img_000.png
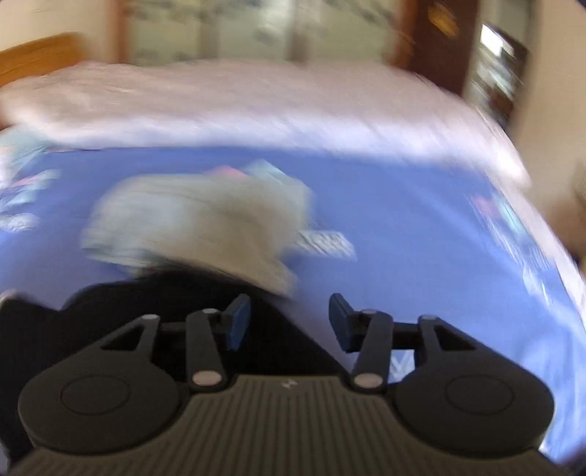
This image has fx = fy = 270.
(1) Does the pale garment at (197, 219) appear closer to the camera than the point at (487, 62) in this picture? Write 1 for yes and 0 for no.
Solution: 1
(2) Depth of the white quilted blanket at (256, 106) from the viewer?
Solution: 630 mm.
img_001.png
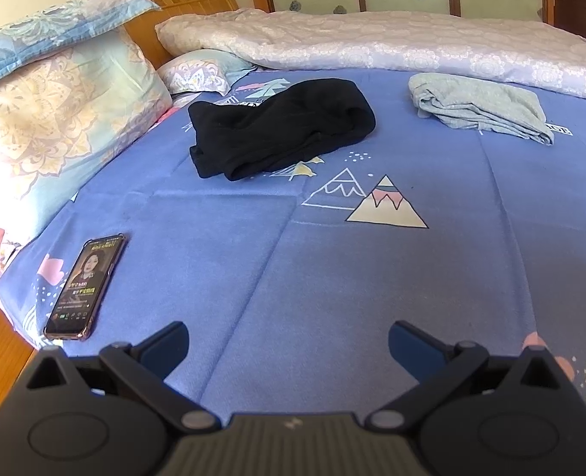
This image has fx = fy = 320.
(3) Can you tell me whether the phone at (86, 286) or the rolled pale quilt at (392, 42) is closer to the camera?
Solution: The phone.
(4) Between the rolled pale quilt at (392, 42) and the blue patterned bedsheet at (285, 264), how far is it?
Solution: 845 mm.
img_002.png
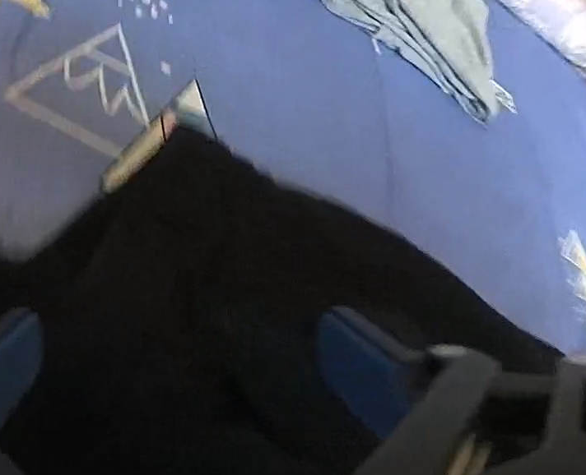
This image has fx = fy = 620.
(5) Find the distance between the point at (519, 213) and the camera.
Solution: 560 mm.
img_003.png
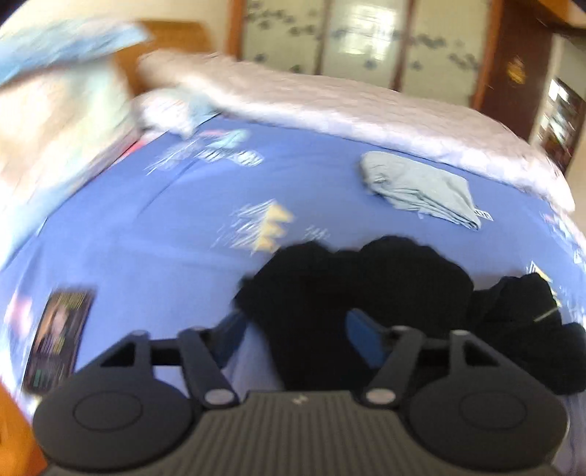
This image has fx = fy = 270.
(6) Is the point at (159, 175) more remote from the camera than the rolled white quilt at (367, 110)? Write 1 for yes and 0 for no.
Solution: 0
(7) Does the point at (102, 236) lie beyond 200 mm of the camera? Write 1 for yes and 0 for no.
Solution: 1
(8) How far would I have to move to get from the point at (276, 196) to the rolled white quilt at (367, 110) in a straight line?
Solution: 675 mm.
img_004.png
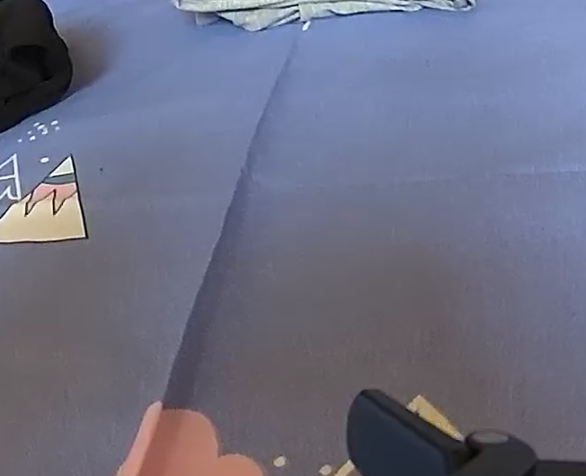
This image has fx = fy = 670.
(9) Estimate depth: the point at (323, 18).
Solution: 577 mm.
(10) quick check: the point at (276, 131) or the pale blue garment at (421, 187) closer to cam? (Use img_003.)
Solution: The pale blue garment at (421, 187).
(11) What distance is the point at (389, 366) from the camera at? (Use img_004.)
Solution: 282 mm.
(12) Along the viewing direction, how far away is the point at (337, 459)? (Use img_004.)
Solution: 249 mm.
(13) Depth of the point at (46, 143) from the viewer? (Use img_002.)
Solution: 261 mm.
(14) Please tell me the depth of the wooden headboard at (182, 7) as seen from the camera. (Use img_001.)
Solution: 1157 mm.
